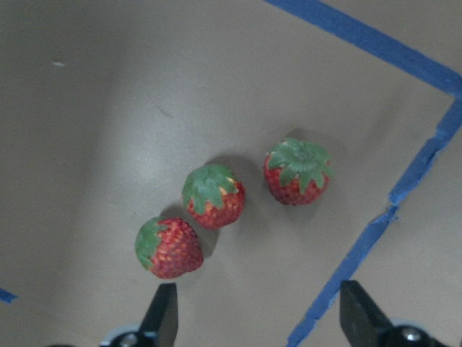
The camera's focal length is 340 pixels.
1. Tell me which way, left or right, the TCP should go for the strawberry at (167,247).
Left.
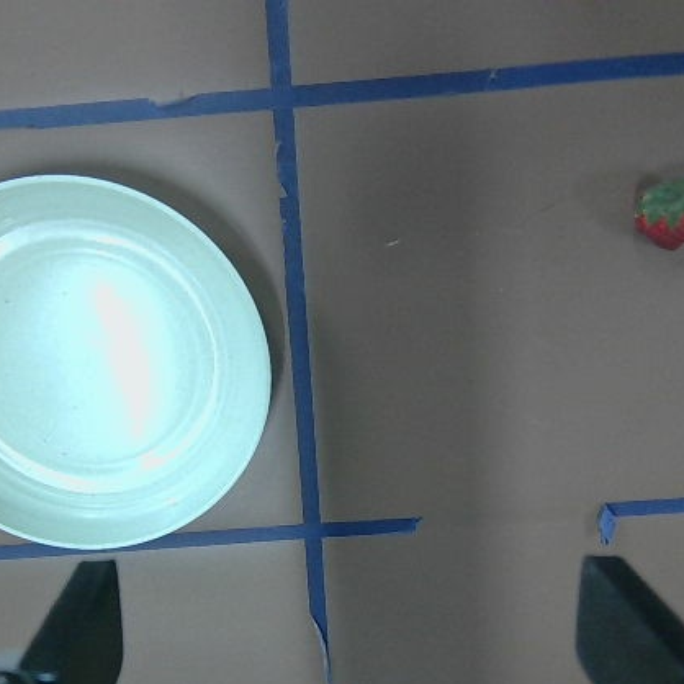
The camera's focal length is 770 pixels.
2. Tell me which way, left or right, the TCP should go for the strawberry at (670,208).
Right.
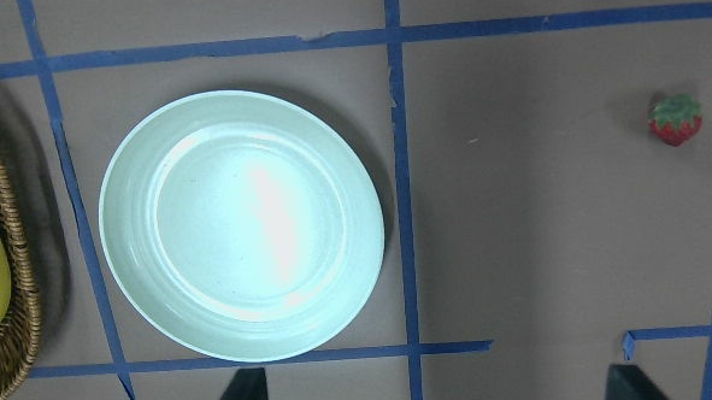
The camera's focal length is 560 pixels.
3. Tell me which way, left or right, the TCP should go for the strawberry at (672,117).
Right.
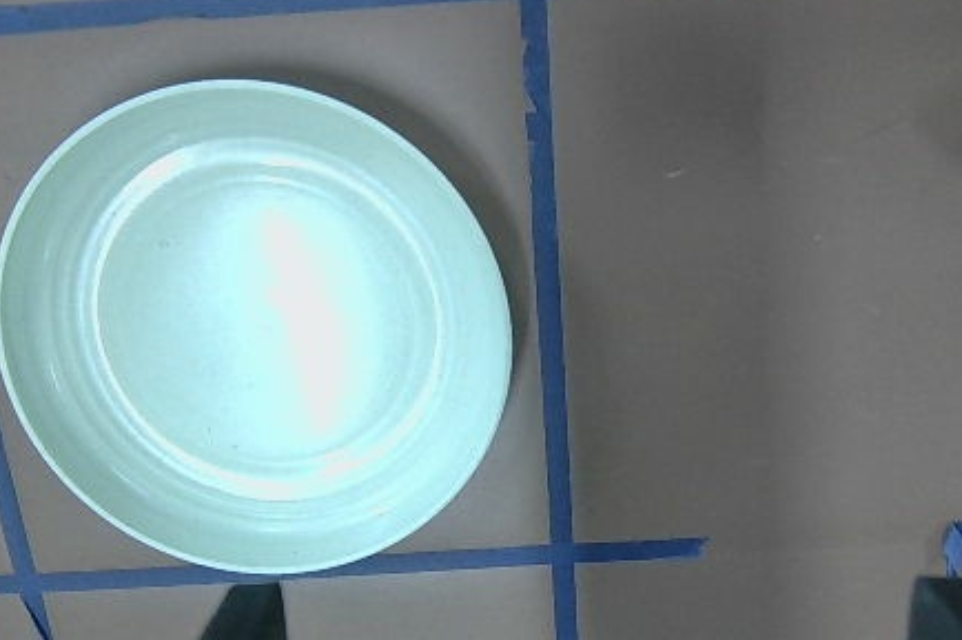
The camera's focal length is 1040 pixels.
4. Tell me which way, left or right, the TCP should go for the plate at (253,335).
Left.
